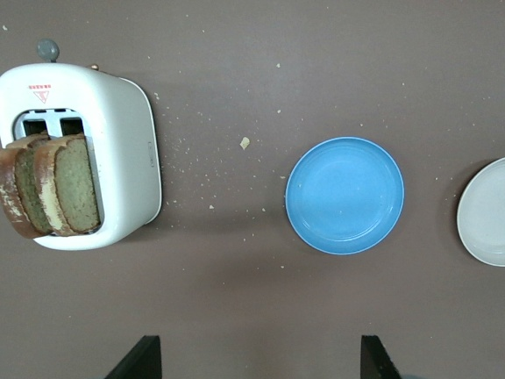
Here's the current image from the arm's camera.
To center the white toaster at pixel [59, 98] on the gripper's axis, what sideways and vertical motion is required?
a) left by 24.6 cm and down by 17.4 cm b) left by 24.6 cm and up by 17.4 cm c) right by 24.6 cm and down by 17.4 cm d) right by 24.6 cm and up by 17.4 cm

b

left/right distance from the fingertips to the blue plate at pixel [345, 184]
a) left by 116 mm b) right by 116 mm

b

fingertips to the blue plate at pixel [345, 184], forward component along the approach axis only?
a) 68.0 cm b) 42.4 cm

b

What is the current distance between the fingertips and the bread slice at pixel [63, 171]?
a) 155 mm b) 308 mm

b

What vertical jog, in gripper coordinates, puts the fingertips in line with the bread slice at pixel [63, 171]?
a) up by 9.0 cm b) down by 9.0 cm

a

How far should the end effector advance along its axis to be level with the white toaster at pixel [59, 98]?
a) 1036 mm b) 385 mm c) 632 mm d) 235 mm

d

